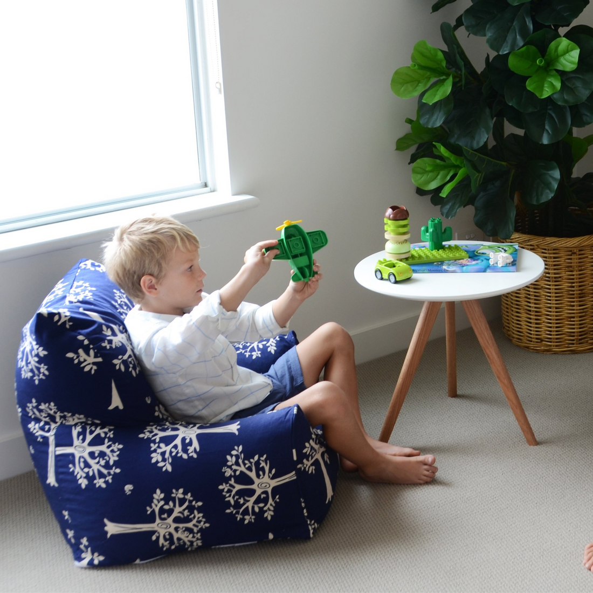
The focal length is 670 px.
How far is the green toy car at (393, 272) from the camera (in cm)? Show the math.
Edge pixels: (375, 266), (412, 276)
True size: about 10.4 cm
Size in the image = sqrt((412 - 375)^2 + (276 - 266)^2) = 38 px
Distance = focal length * true size / size in the image = 670 * 10.4 / 38 = 183.4 cm
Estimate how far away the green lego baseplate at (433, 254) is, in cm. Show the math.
Edge pixels: (399, 260), (467, 253)
True size: about 19.7 cm
Size in the image = sqrt((467 - 399)^2 + (260 - 253)^2) = 68 px
Distance = focal length * true size / size in the image = 670 * 19.7 / 68 = 194.1 cm
